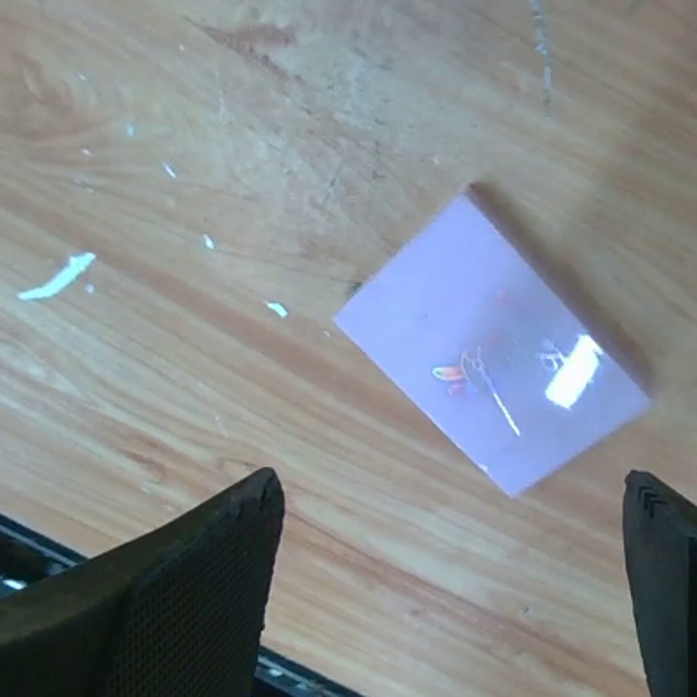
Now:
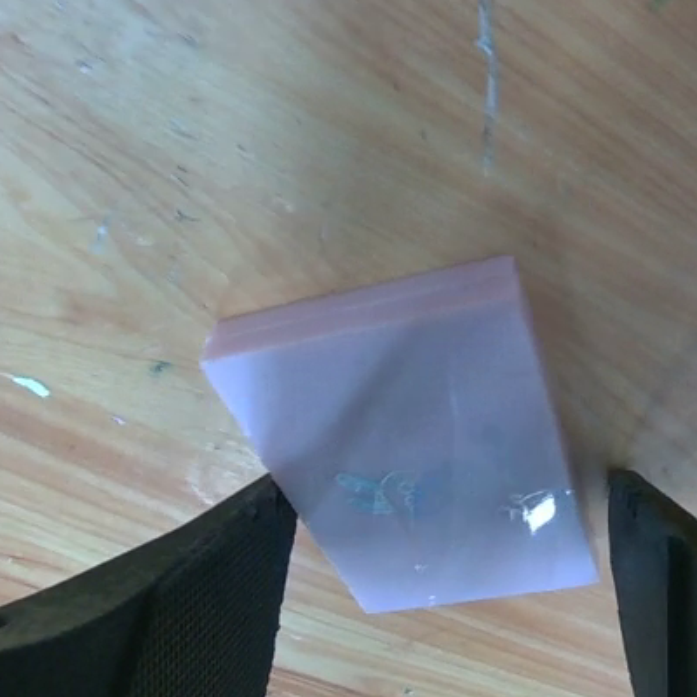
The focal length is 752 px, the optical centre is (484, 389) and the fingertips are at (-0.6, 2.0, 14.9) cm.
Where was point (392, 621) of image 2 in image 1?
[512, 523]
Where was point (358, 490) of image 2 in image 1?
[453, 379]
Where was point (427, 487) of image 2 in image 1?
[488, 356]
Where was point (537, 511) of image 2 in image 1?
[575, 357]
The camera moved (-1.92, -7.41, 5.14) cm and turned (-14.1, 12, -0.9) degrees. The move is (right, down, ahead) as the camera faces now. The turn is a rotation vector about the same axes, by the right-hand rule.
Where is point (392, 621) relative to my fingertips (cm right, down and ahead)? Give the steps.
In image 1: (512, 523)
Lens distortion: small
Corrected for the turn = (512, 523) rotated by (14.1, -12, 0.9) degrees = (352, 336)
Disparity in y = 336 - 621 = -285 px
Pixels from centre = 336 - 389 = -53 px
Depth = (focal length * move down - pixels from centre * move ahead) / disparity = (752 * (-7.41) - (-53) * 5.14) / (-285) = (-5572.32 - (-272.42)) / (-285) = -5299.9 / (-285) = 18.6 cm
Right of the camera = (x - centre x) * depth / focal length = (392 - 484) * 18.6 / 752 = -2.3 cm
Down from the camera = (y - centre y) * depth / focal length = (621 - 389) * 18.6 / 752 = 5.7 cm
Offset = (right, down, depth) - fingertips = (-2.3, 5.7, 18.6) - (-0.6, 2.0, 14.9) = (-1.7, 3.7, 3.7) cm
Between the fingers? no
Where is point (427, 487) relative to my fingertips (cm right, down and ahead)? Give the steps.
In image 1: (488, 356)
Lens distortion: small
Corrected for the turn = (488, 356) rotated by (14.1, -12, 0.9) degrees = (326, 160)
Disparity in y = 160 - 487 = -327 px
Pixels from centre = 160 - 389 = -229 px
Depth = (focal length * move down - pixels from centre * move ahead) / disparity = (752 * (-7.41) - (-229) * 5.14) / (-327) = (-5572.32 - (-1177.06)) / (-327) = -4395.26 / (-327) = 13.4 cm
Right of the camera = (x - centre x) * depth / focal length = (427 - 484) * 13.4 / 752 = -1.0 cm
Down from the camera = (y - centre y) * depth / focal length = (487 - 389) * 13.4 / 752 = 1.7 cm
Offset = (right, down, depth) - fingertips = (-1.0, 1.7, 13.4) - (-0.6, 2.0, 14.9) = (-0.4, -0.3, -1.5) cm
Between the fingers? maybe
